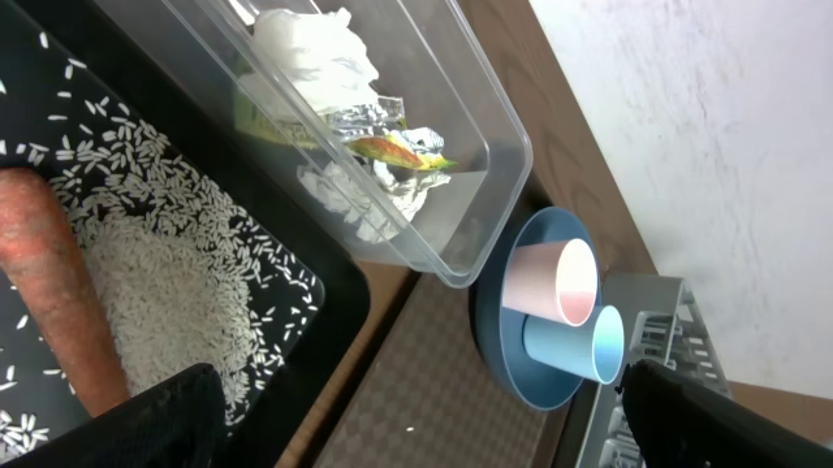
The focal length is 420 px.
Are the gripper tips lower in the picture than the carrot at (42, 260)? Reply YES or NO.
YES.
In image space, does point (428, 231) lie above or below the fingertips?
Above.
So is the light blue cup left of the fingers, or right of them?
Right.
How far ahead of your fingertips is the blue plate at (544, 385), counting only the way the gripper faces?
0.258 m.
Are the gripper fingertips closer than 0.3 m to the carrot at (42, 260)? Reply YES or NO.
YES.
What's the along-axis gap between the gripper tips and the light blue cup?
0.238 m.
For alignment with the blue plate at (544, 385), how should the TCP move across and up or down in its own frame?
Right by 0.132 m, then down by 0.266 m.
